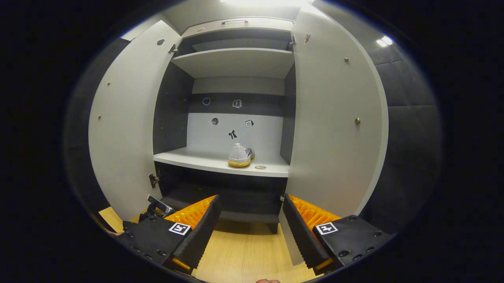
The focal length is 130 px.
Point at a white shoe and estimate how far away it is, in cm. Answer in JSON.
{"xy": [242, 154], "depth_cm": 37.3}
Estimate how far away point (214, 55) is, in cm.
34.5
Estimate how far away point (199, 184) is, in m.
0.532
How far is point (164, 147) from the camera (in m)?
0.436
